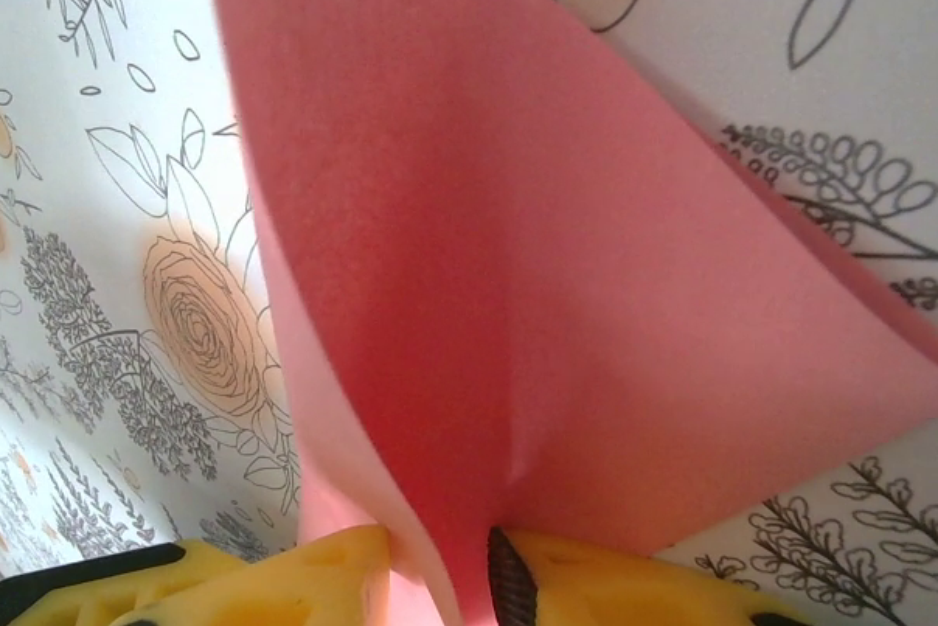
Need to align with the paper at (566,257): what's my horizontal and vertical correction?
1.2 cm right and 5.0 cm up
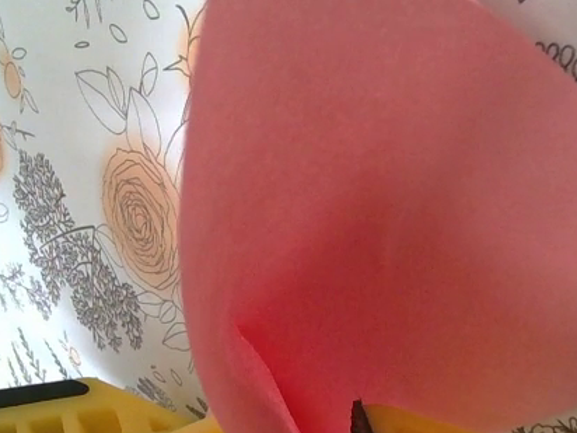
Need to align with the pink-red paper at (413,208): what's my horizontal and vertical correction?
1.4 cm right and 4.1 cm up
